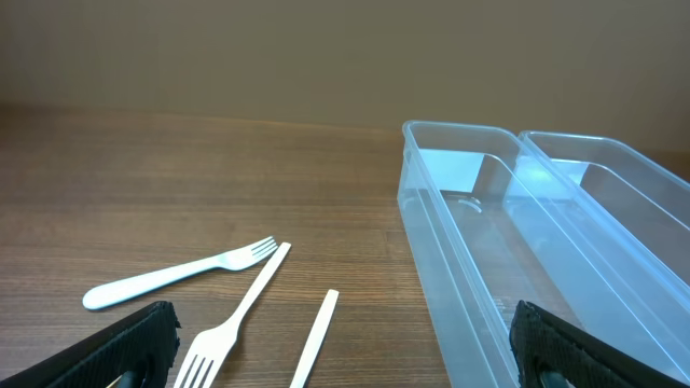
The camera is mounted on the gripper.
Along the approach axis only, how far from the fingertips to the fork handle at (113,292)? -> 14.7 cm
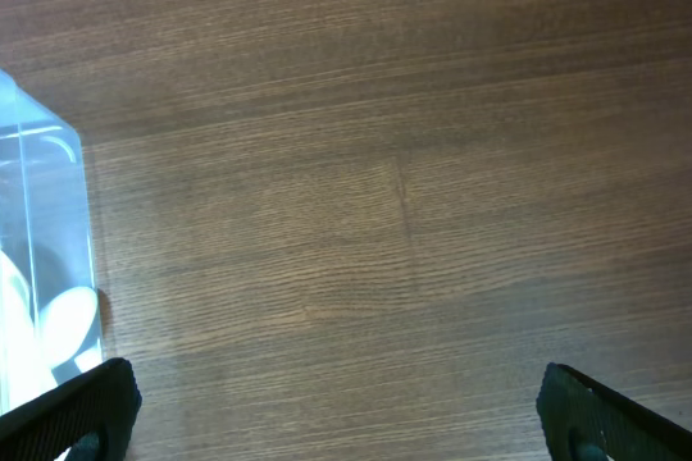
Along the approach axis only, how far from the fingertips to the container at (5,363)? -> 6.5 cm
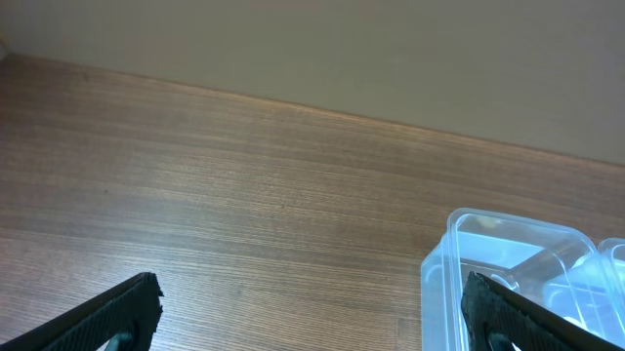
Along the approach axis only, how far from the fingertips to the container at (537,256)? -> 18.2 cm
